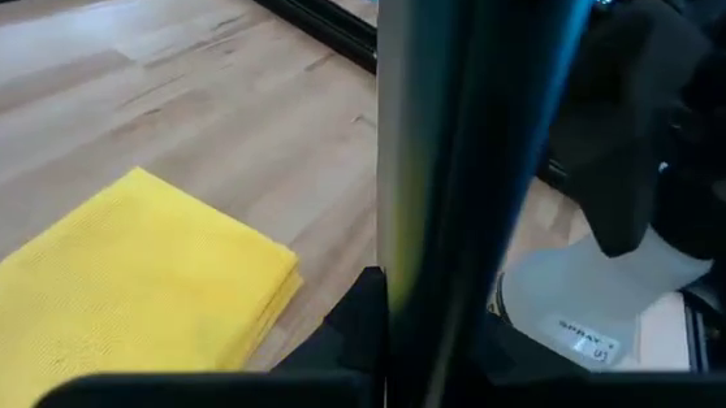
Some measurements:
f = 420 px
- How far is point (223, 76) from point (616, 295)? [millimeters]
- 414 mm
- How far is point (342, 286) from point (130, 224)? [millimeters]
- 163 mm
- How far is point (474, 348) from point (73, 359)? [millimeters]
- 262 mm
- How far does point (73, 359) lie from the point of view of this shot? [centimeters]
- 23.7 cm
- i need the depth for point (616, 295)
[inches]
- 7.3 in
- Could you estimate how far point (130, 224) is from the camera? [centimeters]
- 30.4 cm
